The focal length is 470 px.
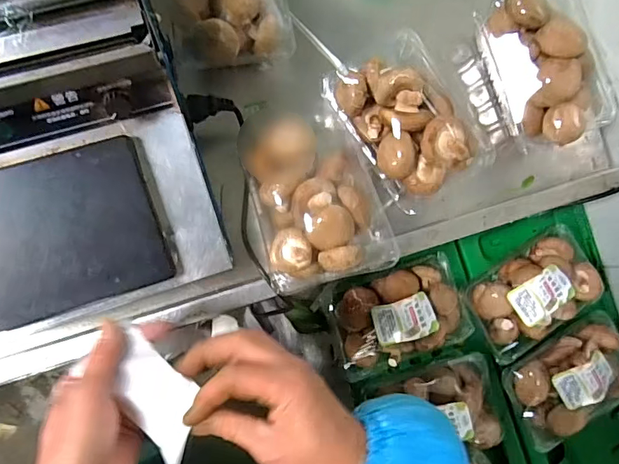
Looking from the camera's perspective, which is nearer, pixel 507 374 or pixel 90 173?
pixel 90 173

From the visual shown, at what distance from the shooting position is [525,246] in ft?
2.169

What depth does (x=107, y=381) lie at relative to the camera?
0.331 meters

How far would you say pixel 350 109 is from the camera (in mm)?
495

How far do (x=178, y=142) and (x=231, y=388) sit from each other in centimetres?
21.9

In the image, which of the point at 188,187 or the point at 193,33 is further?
the point at 193,33

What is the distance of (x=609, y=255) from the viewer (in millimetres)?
693

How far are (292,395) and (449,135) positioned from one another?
314mm

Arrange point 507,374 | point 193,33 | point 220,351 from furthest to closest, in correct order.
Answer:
1. point 507,374
2. point 193,33
3. point 220,351

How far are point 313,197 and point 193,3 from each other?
235mm

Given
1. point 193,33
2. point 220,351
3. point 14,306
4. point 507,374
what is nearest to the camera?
point 220,351

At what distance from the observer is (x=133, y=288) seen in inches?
15.56

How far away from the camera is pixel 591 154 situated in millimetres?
588

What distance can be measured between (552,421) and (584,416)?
0.039 meters

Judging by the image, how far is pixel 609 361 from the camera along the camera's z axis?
612mm

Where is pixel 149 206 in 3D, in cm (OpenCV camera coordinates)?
(-13.5, -2.1, 39.3)

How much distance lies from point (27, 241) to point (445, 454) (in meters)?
0.365

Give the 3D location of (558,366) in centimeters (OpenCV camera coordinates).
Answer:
(33.3, 18.0, 62.2)

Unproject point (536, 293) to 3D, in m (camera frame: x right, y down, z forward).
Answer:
(0.294, 0.080, 0.602)

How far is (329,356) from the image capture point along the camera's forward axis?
70.5 cm

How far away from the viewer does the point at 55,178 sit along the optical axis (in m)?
0.392

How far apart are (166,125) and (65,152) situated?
0.087m

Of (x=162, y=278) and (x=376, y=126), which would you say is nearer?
(x=162, y=278)
